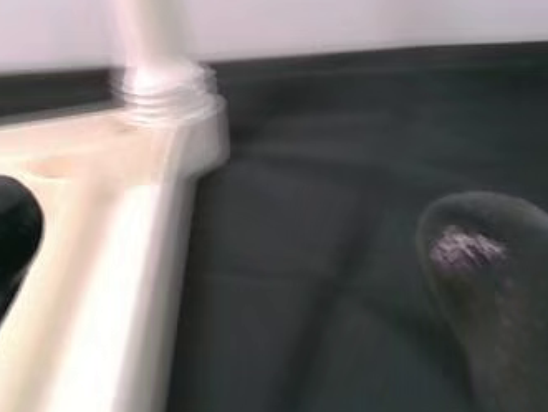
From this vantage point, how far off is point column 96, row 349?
~0.277 meters
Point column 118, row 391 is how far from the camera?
~0.257 meters
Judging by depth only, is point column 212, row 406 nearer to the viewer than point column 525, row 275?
no
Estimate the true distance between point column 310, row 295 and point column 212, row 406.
~0.087 meters
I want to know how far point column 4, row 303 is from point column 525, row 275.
~0.064 meters
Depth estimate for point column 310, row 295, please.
~0.337 meters
